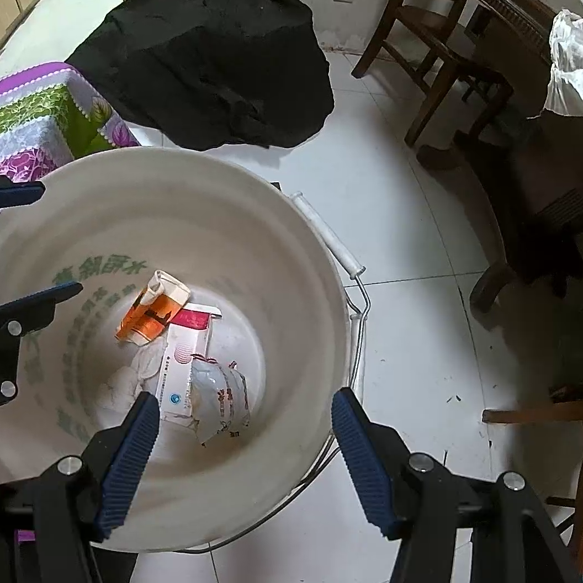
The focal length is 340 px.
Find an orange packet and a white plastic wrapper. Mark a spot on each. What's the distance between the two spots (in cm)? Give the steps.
Orange packet: pixel (165, 296), depth ≈ 36.1 cm
White plastic wrapper: pixel (220, 403), depth ≈ 31.1 cm
Gap across the image ≈ 12.2 cm
Depth gap = 36.1 - 31.1 = 5.0 cm
Straight-line distance = √(gap across the image² + depth gap²) = √(12.2² + 5.0²) = 13.2 cm
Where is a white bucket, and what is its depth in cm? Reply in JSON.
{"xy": [192, 216], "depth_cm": 25.5}
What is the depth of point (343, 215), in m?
0.871
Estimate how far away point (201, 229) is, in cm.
27.2
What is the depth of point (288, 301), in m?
0.250
